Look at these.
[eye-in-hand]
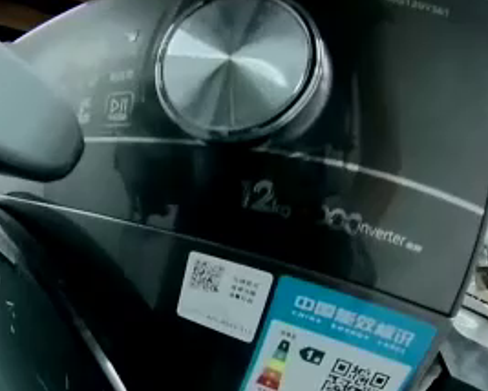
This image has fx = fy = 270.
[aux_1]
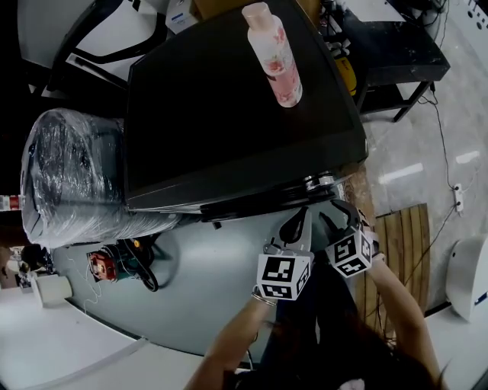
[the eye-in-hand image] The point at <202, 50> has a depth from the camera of 10.9 centimetres.
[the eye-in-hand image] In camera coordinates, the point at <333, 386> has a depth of 10.3 centimetres.
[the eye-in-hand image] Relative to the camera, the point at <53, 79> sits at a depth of 15.3 centimetres.
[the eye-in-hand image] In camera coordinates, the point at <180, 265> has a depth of 12.2 centimetres.
